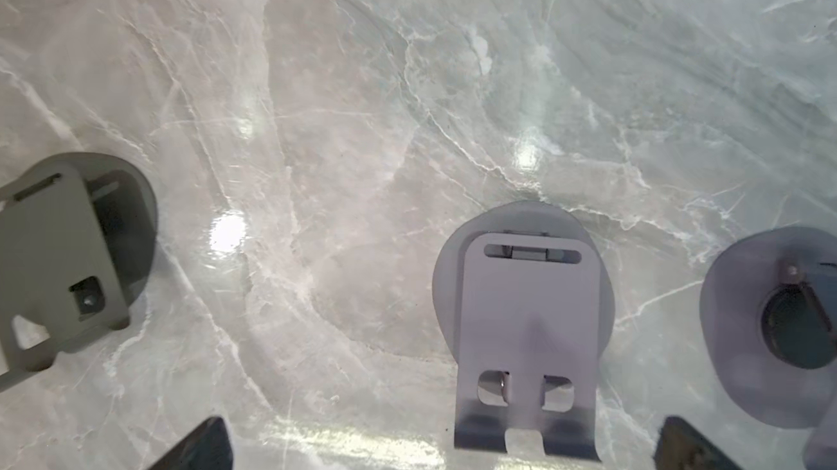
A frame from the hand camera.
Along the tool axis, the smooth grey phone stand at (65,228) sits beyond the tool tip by 11 centimetres.
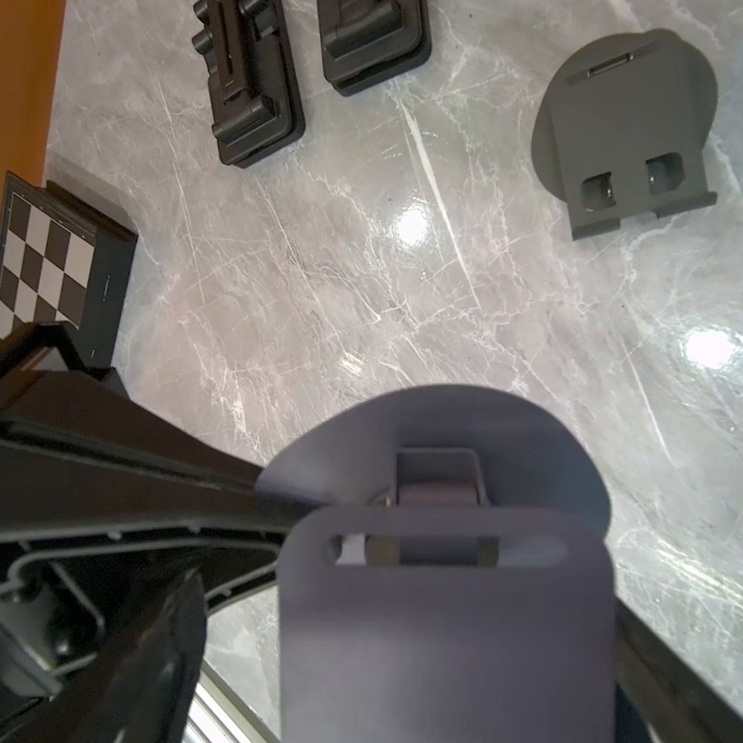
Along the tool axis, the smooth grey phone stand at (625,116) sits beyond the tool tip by 17 centimetres.
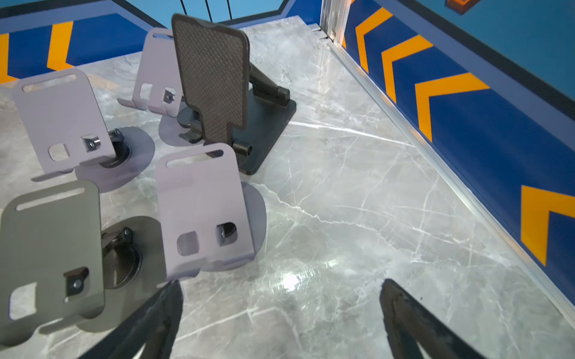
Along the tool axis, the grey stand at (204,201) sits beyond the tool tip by 6 centimetres.
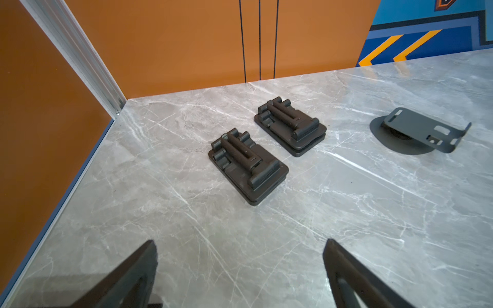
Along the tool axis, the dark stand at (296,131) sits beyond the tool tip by 18 centimetres.
